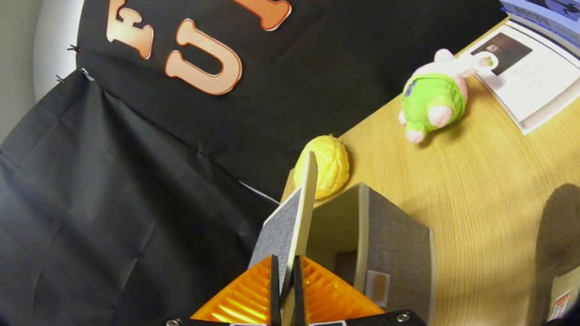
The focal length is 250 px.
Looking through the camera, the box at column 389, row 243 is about 8.7 inches away.
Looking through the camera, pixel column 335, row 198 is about 11.2 inches away.
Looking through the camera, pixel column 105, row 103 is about 37.7 inches away.
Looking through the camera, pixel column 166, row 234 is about 33.9 inches away.
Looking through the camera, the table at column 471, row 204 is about 10.9 inches away.
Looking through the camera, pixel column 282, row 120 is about 35.2 inches away.
